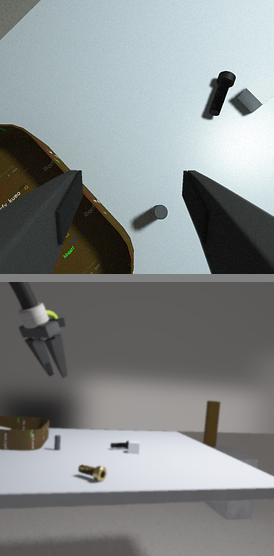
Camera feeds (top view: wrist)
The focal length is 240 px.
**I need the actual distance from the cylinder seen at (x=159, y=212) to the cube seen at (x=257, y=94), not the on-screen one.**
Roughly 20.8 cm in a straight line.

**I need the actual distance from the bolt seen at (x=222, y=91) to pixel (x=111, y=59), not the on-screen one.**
Roughly 17.6 cm in a straight line.

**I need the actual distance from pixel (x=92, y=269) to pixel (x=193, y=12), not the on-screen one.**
Roughly 41.5 cm in a straight line.

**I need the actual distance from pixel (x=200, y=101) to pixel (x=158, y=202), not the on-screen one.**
Roughly 16.0 cm in a straight line.

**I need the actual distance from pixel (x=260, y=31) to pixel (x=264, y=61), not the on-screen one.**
Roughly 5.7 cm in a straight line.

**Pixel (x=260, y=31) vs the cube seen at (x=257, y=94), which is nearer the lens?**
The cube seen at (x=257, y=94).

